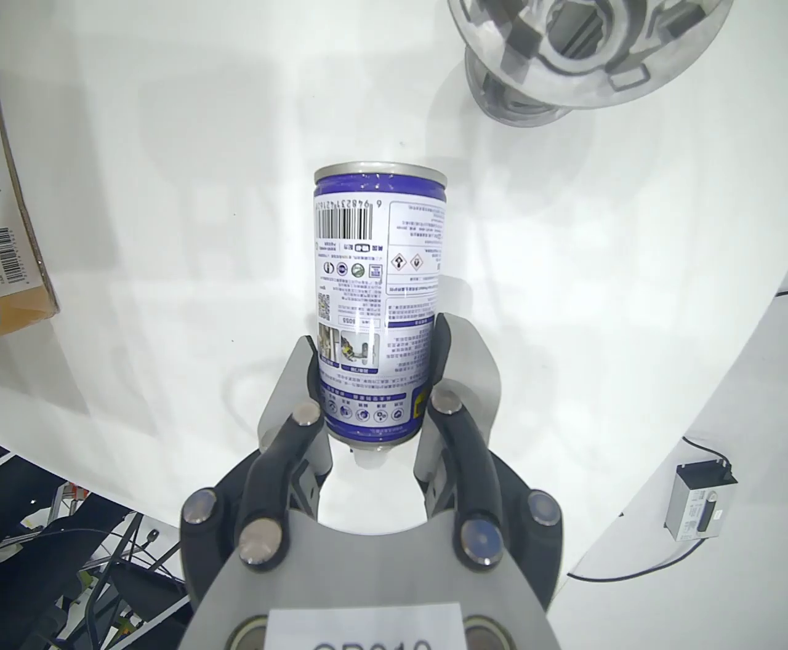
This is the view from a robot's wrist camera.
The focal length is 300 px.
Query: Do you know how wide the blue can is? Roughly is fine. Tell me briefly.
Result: Somewhere near 40 millimetres.
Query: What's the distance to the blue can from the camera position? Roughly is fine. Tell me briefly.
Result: About 84 millimetres.
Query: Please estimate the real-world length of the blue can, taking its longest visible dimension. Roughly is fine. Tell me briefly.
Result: 91 millimetres.
